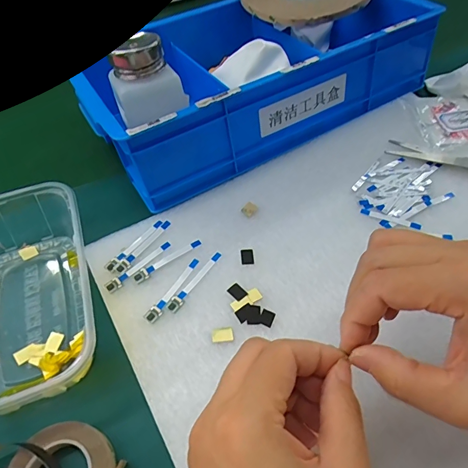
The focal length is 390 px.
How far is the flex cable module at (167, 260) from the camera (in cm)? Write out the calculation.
Edge pixels: (135, 279), (199, 239)
Actual span ≈ 6.1 cm
Span in pixels = √((199 − 135)² + (279 − 239)²) = 75 px
Depth = focal length × actual span / span in pixels = 390 × 6.1 / 75 = 31.7 cm
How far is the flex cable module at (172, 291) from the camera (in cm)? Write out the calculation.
Edge pixels: (199, 262), (147, 320)
Actual span ≈ 6.1 cm
Span in pixels = √((199 − 147)² + (320 − 262)²) = 78 px
Depth = focal length × actual span / span in pixels = 390 × 6.1 / 78 = 30.5 cm
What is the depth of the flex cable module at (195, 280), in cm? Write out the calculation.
Edge pixels: (216, 252), (170, 311)
Actual span ≈ 5.9 cm
Span in pixels = √((216 − 170)² + (311 − 252)²) = 75 px
Depth = focal length × actual span / span in pixels = 390 × 5.9 / 75 = 30.7 cm
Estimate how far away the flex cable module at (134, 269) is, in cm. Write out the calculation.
Edge pixels: (106, 289), (170, 245)
Actual span ≈ 6.3 cm
Span in pixels = √((170 − 106)² + (289 − 245)²) = 78 px
Depth = focal length × actual span / span in pixels = 390 × 6.3 / 78 = 31.5 cm
